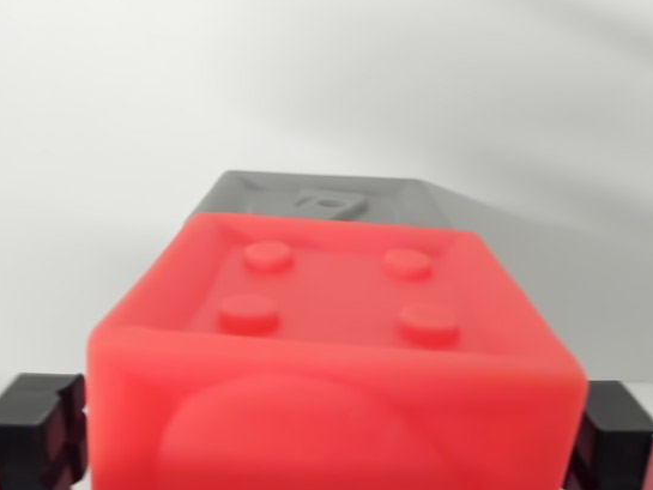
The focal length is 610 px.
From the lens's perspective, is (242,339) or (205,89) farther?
(205,89)

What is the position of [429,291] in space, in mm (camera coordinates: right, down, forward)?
(14, 7, 85)

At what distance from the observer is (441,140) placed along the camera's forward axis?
0.530 ft

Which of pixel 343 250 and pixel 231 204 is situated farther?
pixel 231 204

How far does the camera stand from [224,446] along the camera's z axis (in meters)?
0.068

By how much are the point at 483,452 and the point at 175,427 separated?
0.112 ft

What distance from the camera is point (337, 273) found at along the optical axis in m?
0.089

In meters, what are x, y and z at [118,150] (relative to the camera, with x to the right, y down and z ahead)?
(-0.056, -0.025, 0.163)

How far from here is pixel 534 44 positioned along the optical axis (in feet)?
0.505

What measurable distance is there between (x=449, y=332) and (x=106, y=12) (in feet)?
0.415

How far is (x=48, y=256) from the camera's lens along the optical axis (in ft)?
0.564

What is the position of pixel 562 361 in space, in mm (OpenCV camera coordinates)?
(26, 13, 67)

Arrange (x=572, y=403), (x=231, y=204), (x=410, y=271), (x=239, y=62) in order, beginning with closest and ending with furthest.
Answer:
(x=572, y=403) → (x=410, y=271) → (x=231, y=204) → (x=239, y=62)

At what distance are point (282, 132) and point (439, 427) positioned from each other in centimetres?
10.9

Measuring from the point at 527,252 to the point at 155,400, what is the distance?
5.11 inches

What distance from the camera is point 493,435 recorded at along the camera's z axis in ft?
0.221

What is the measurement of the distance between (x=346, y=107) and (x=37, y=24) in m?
0.080

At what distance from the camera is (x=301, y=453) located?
0.225 feet

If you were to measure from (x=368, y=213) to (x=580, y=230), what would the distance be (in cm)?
6.8

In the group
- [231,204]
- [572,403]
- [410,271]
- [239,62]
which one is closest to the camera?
[572,403]

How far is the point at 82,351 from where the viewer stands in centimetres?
18.1

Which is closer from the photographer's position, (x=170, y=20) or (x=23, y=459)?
(x=23, y=459)

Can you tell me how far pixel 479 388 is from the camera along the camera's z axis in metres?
0.066
